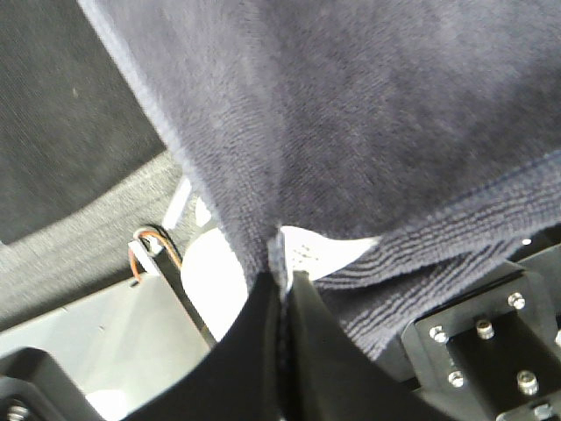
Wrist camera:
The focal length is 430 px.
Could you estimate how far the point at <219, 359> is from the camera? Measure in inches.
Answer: 3.0 inches
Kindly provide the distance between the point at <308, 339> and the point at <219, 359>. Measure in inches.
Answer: 0.7 inches
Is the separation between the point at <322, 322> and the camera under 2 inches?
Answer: no
